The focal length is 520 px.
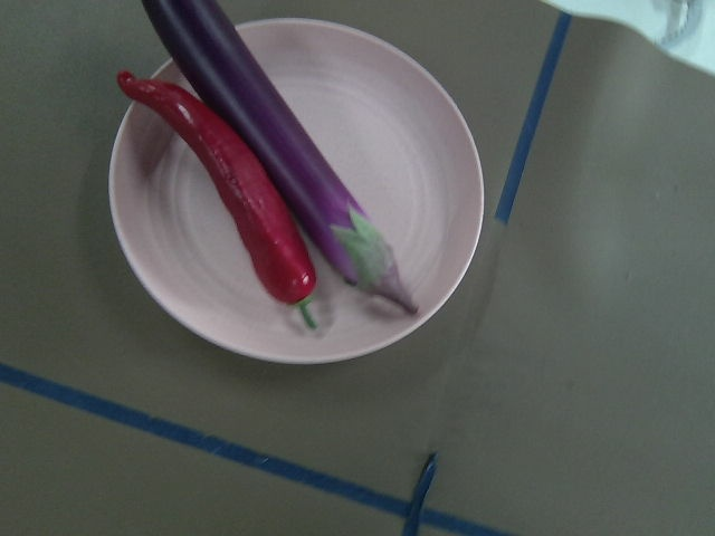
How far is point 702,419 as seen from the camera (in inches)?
13.61

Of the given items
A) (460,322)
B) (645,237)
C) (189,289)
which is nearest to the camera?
(189,289)

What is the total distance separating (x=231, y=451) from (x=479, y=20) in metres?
0.343

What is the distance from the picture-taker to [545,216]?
35.8cm

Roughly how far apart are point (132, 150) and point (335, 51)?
14.6 centimetres

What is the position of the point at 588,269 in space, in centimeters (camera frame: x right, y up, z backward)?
(15.7, 0.1, -35.5)

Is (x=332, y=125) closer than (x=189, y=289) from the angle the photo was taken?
No

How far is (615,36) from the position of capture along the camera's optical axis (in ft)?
1.355

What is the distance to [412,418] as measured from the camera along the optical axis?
0.314m

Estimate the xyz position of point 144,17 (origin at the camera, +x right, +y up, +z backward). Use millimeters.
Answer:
(-145, 173, -352)

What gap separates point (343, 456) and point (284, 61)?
256 millimetres

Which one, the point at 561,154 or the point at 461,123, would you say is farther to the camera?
the point at 561,154

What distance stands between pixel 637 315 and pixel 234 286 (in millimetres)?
269

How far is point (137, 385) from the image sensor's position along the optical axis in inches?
11.81

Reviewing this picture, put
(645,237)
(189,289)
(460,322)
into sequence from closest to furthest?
(189,289) < (460,322) < (645,237)

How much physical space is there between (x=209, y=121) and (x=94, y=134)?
0.078 meters

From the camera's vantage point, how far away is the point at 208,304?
1.011 feet

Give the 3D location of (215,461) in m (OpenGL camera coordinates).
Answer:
(-0.082, -0.109, -0.298)

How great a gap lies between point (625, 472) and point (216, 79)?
1.149 feet

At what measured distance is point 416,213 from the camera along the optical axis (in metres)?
0.341

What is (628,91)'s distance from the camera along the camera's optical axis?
1.314ft

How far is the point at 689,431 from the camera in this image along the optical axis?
34.3 centimetres
